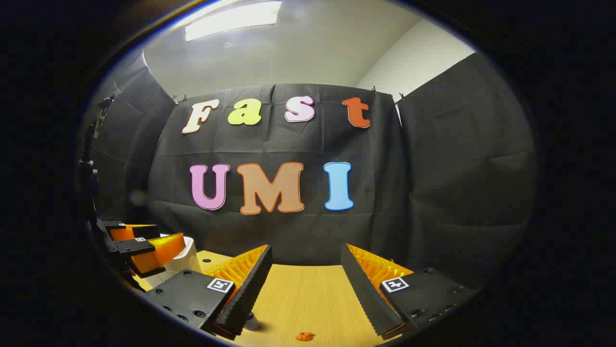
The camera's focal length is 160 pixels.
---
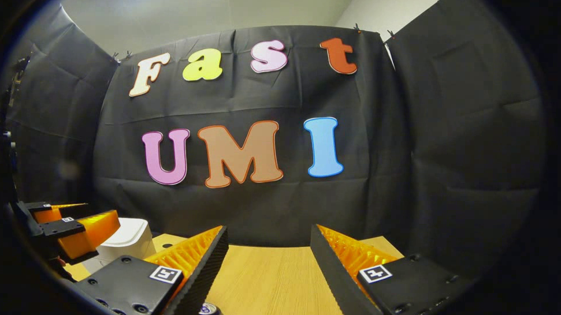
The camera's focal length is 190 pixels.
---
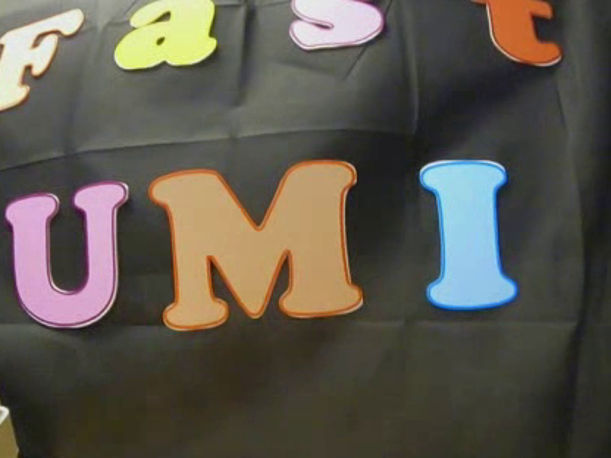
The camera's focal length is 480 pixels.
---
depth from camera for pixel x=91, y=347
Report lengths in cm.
85.1 centimetres
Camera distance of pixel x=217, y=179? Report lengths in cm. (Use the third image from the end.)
80.8 centimetres
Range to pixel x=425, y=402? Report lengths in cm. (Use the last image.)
76.9 centimetres
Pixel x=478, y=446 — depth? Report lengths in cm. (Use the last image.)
73.9 centimetres
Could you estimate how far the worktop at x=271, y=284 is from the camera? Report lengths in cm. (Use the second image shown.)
47.8 centimetres
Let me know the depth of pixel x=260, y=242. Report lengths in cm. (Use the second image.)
81.2 centimetres
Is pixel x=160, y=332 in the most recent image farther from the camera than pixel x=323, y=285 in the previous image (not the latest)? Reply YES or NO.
YES
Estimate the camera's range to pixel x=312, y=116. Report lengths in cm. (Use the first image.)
87.3 centimetres
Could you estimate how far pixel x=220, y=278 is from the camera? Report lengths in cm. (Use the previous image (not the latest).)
50.0 centimetres
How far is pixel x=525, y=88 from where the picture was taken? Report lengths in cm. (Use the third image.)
85.2 centimetres
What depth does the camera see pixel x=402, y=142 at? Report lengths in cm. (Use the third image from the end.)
85.0 centimetres
